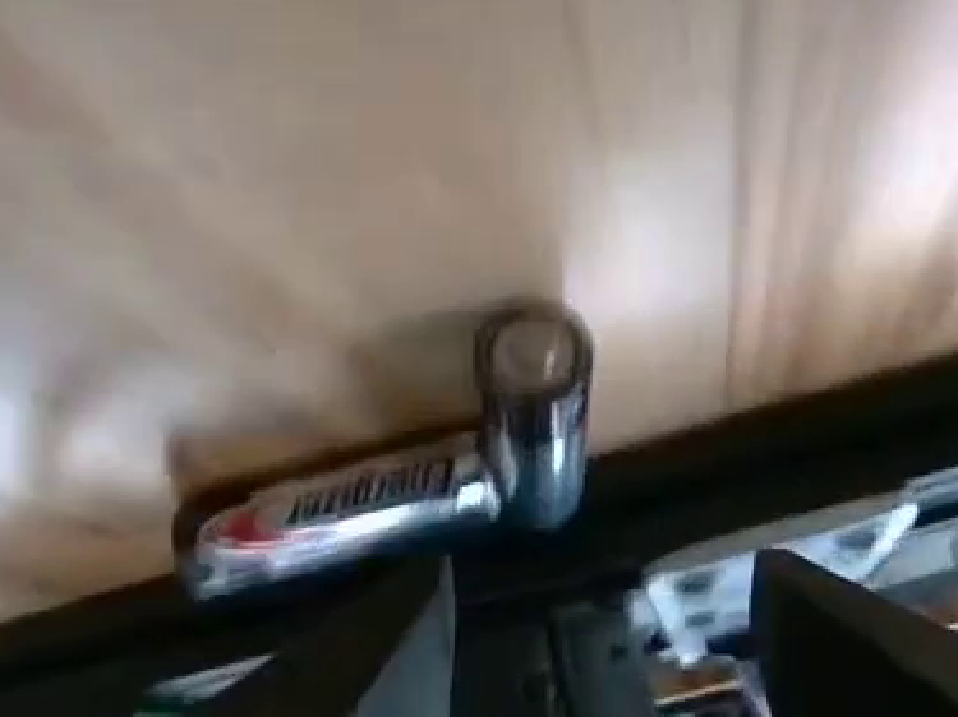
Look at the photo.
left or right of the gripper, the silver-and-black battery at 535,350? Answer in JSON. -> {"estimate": "left"}
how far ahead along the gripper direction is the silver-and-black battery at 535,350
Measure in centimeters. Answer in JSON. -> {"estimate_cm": 0.6}
